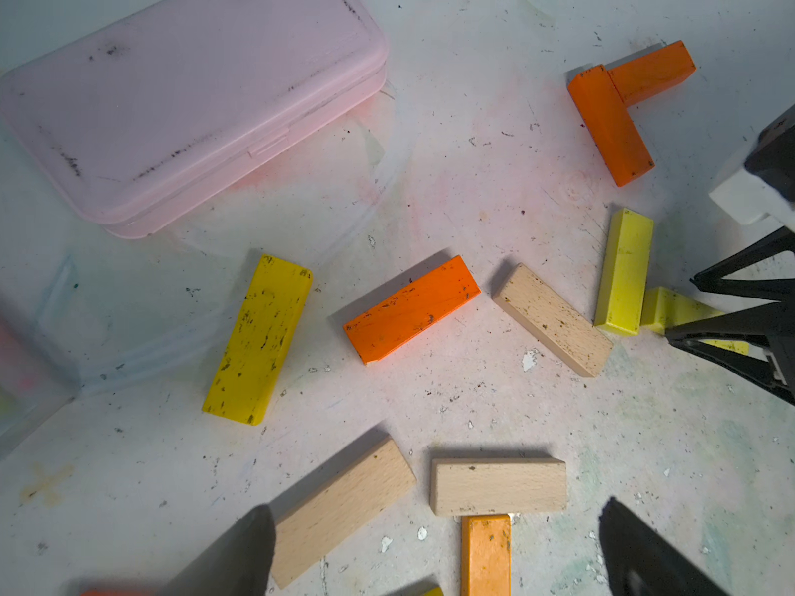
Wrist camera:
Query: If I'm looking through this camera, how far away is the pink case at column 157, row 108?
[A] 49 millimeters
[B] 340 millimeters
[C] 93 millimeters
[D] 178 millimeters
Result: [D] 178 millimeters
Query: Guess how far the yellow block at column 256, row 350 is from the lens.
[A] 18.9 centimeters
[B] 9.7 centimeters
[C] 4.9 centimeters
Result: [A] 18.9 centimeters
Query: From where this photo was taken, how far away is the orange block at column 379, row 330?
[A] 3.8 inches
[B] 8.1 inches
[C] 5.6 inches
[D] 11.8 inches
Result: [B] 8.1 inches
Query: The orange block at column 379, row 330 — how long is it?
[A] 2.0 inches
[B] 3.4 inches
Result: [B] 3.4 inches
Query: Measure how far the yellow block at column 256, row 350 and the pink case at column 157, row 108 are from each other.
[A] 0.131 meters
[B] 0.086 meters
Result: [A] 0.131 meters
